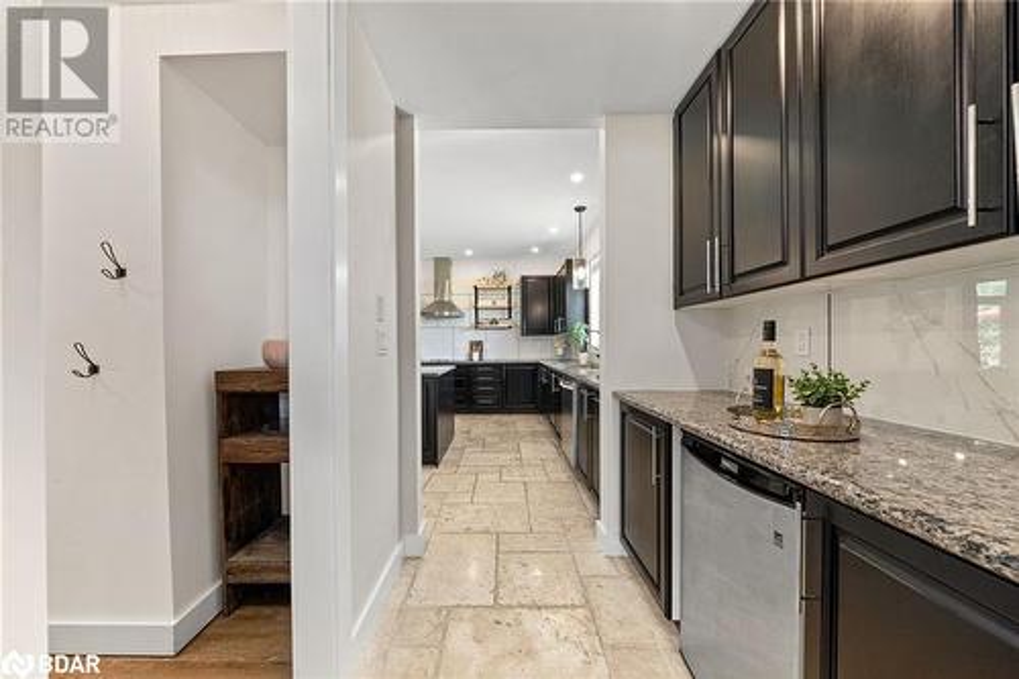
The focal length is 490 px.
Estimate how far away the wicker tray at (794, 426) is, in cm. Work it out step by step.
Opposite edges: (728, 422), (861, 425)
Physical size: about 37.2 cm
Size in the image = sqrt((861 - 728)^2 + (425 - 422)^2) = 133 px
Distance from the camera = focal length * physical size / size in the image = 490 * 37.2 / 133 = 137.1 cm
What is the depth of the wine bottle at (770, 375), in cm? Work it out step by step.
Opposite edges: (768, 319), (767, 419)
Physical size: about 33.8 cm
Size in the image = sqrt((768 - 767)^2 + (419 - 319)^2) = 100 px
Distance from the camera = focal length * physical size / size in the image = 490 * 33.8 / 100 = 165.6 cm
